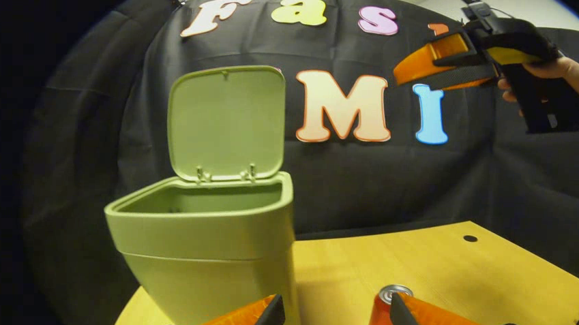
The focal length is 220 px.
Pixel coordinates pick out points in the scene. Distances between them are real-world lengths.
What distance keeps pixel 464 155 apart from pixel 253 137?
0.859 m

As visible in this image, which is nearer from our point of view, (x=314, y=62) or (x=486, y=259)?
(x=486, y=259)

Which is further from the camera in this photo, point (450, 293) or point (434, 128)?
point (434, 128)

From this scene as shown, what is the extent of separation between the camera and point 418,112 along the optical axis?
2.247 ft

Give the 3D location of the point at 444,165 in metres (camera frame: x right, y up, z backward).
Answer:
(0.615, 0.009, -0.700)

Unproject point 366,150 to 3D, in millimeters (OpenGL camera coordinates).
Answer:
(262, 53, -706)

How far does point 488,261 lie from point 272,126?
0.641 m

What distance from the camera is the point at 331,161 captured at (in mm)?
714

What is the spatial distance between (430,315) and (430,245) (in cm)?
55.6

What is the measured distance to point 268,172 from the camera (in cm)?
33.2

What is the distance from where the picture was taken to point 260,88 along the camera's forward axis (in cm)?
30.5

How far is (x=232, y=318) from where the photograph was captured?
0.089m

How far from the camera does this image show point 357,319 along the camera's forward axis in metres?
0.268

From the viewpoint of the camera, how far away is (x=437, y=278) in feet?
1.078

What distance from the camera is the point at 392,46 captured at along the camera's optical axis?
2.216 feet

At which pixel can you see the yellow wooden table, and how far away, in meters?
(449,265), 0.364 meters

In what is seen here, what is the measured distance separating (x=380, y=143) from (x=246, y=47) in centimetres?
63.7

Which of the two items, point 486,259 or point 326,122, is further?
point 326,122
